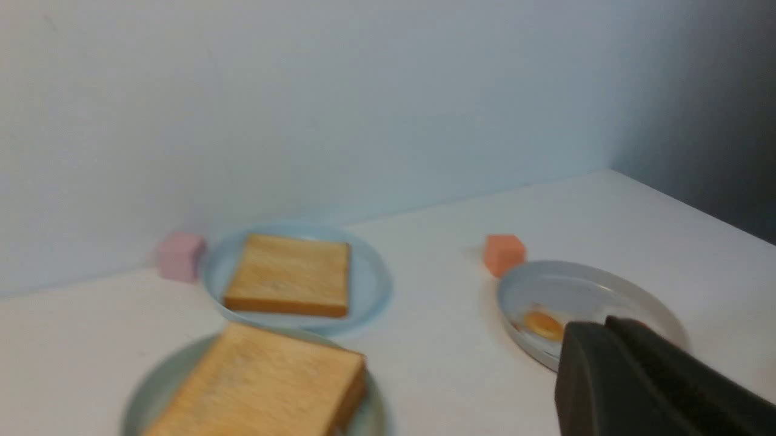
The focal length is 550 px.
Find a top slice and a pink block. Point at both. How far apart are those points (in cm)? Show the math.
Top slice: pixel (289, 280), depth ≈ 53.8 cm
Pink block: pixel (179, 250), depth ≈ 54.2 cm
Offset in the image plane ≈ 11.3 cm
Depth offset = 54.2 − 53.8 = 0.4 cm
Total distance = √(offset in the image plane² + depth offset²) = √(11.3² + 0.4²) = 11.3 cm
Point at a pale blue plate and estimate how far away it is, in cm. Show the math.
Position in the image: (370, 285)
Edges: (201, 263), (392, 289)
Apparent size = √((392 − 201)² + (289 − 263)²) = 193 px
Actual size ≈ 19.7 cm
Distance from the camera = focal length × actual size ÷ apparent size = 550 × 19.7 ÷ 193 = 56.1 cm
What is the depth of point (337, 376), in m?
0.389
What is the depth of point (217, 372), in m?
0.388
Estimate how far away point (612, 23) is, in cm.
79.1
